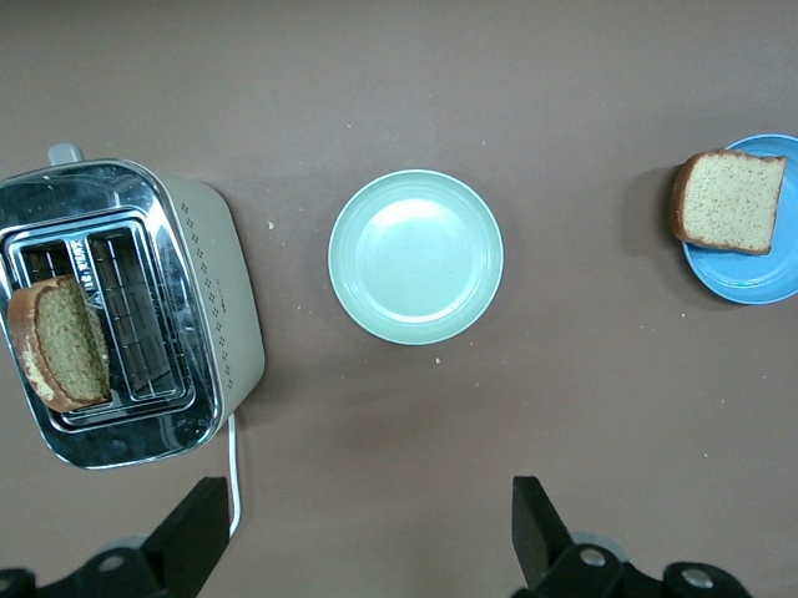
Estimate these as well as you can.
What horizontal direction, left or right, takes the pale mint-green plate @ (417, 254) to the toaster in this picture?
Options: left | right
left
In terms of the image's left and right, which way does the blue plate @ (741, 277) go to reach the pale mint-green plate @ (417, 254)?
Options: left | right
left
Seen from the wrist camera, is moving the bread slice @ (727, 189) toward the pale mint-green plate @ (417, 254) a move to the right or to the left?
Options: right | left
left
